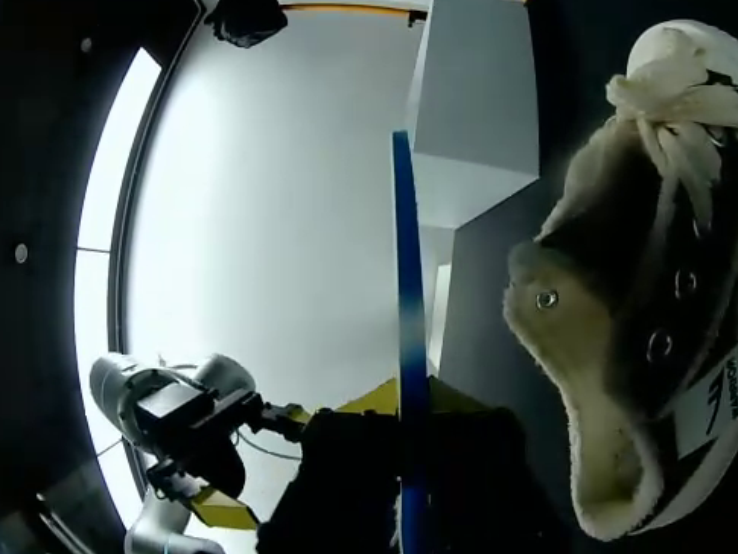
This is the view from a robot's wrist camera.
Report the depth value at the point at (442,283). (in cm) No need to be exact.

Around 142 cm

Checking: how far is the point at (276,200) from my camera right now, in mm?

Around 1586 mm

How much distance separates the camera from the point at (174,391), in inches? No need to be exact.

Around 10 in

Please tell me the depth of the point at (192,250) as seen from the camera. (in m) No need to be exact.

Around 1.60 m

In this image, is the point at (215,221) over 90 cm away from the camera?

Yes

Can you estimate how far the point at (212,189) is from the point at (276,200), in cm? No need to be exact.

Around 41 cm

